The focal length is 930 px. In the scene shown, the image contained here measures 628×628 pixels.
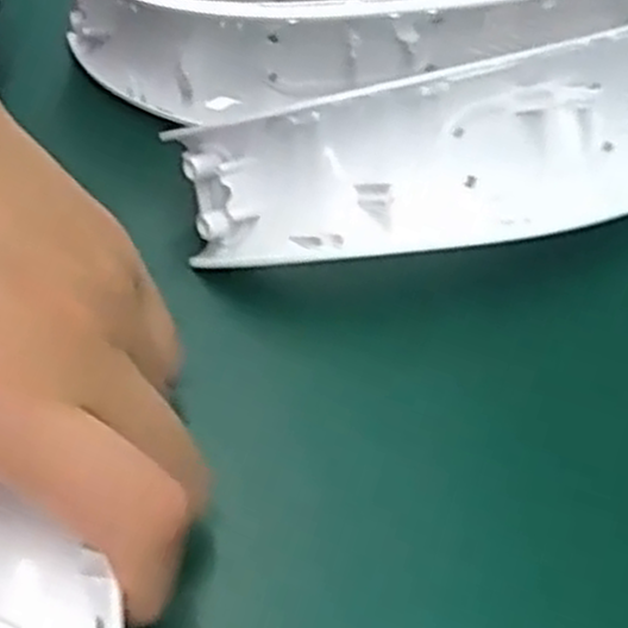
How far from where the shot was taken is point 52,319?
0.636 feet

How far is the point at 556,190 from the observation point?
298 millimetres

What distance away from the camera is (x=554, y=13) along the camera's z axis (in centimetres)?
28.7

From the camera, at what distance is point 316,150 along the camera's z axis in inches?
10.19

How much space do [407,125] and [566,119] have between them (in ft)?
0.18

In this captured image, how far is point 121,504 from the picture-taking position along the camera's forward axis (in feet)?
0.62

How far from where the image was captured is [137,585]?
7.53 inches

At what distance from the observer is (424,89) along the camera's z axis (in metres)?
0.25

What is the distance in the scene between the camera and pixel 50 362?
191 mm

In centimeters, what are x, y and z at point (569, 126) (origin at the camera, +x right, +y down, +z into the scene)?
(7.7, -5.7, 28.9)

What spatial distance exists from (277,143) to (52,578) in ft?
0.42

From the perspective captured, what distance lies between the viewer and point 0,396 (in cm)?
18.4

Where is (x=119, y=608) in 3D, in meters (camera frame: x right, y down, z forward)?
(-0.039, 0.058, 0.190)

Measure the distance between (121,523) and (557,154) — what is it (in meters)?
0.18

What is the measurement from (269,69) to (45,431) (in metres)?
0.16

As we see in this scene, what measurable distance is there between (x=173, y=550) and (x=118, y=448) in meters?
0.02

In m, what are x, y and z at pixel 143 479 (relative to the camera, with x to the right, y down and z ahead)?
(-0.035, 0.033, 0.190)
